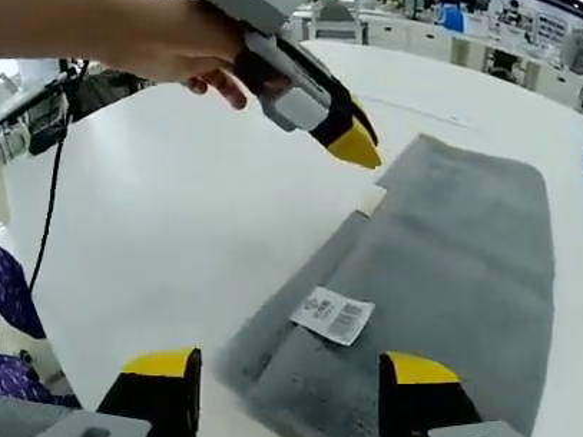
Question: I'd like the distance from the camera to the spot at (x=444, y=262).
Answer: Seen from the camera, the spot at (x=444, y=262) lies at a depth of 20.6cm.

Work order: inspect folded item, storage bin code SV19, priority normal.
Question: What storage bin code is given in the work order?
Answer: SV19

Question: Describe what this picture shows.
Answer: A folded grey fabric-like item with a white printed label lies on a white table, with yellow-tipped gripper jaws at the bottom and a person's hand by another yellow-tipped gripper above.

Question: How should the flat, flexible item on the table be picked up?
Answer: Pinch an edge and lift gently

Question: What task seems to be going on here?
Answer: Handling or folding a piece of fabric

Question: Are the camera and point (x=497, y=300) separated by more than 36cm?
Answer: no

